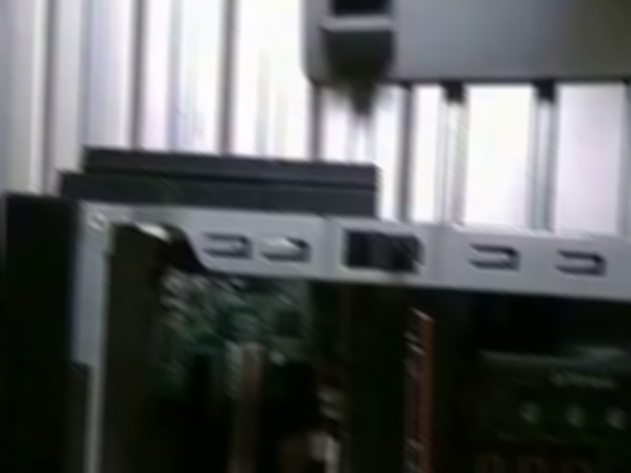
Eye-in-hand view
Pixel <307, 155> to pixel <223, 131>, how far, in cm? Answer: 3.8 centimetres
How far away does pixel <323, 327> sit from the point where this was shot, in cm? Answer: 40.3 centimetres
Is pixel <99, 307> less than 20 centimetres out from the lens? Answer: Nope
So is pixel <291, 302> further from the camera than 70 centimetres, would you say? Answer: Nope
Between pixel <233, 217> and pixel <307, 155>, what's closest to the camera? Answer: Pixel <233, 217>
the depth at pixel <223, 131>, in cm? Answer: 42.7 centimetres
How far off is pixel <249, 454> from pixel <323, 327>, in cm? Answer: 6.2 centimetres
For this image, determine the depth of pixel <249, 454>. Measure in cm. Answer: 39.1 centimetres
